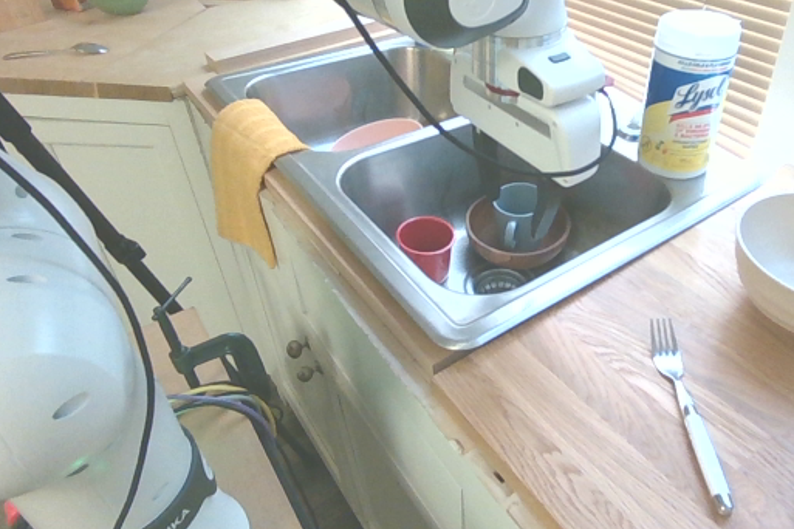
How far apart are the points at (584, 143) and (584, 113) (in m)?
0.03
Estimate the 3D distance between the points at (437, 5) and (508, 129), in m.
0.19
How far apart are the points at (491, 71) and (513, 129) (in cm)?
6.8
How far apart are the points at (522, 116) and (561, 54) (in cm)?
7.1
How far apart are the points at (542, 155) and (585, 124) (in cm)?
5.6
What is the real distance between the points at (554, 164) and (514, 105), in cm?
7.2
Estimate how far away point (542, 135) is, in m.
0.55
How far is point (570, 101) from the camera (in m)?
0.51
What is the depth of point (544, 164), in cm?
56.4
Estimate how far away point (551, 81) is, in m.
0.50
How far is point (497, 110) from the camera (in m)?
0.60
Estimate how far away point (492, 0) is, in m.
0.45
